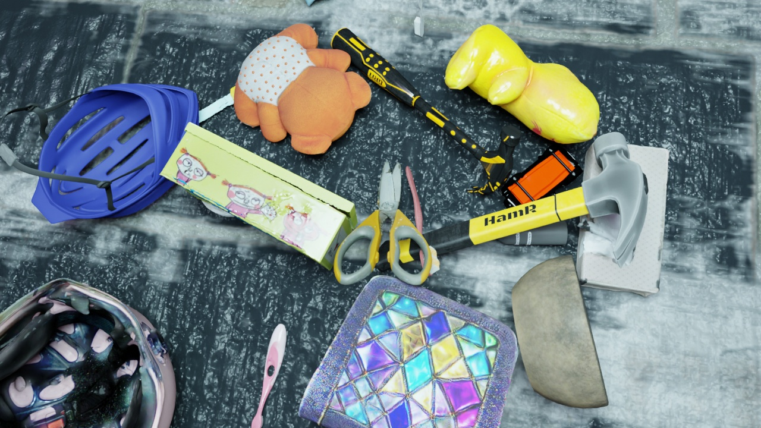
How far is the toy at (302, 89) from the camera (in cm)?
73.0
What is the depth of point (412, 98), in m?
0.70
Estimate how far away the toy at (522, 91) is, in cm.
67.0
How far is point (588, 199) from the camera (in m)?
0.61
